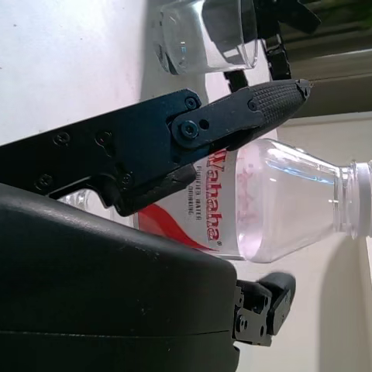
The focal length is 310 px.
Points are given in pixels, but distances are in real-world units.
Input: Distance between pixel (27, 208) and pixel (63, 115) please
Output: Approximately 6.5 in
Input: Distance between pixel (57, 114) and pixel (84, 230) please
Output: Approximately 6.3 in
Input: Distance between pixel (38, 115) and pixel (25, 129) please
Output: Approximately 0.5 in
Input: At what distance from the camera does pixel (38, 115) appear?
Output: Approximately 7.3 in
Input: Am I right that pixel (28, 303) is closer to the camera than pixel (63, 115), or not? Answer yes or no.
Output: Yes
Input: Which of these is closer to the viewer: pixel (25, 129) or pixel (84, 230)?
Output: Pixel (84, 230)
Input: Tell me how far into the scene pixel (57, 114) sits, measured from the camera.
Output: Approximately 7.7 in
